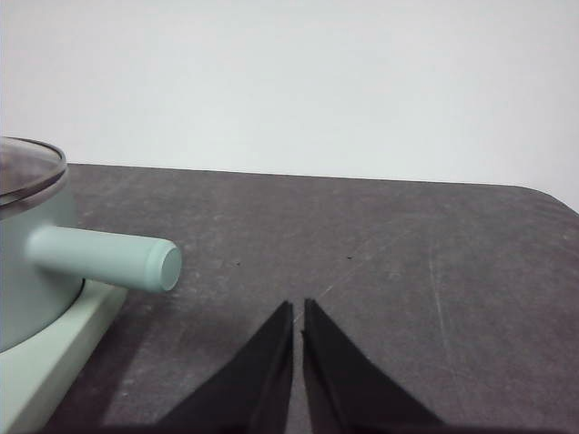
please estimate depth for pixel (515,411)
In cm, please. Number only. 28.9
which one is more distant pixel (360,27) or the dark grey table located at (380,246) pixel (360,27)
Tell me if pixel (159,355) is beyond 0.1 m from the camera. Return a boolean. True
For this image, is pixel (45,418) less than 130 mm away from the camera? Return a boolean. False
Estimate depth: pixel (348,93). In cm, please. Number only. 68.5
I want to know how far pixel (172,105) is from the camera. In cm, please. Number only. 70.5
